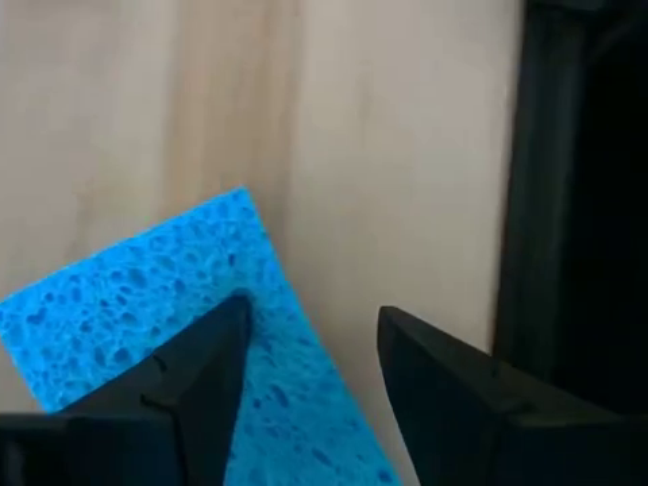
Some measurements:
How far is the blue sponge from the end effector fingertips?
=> 2 in
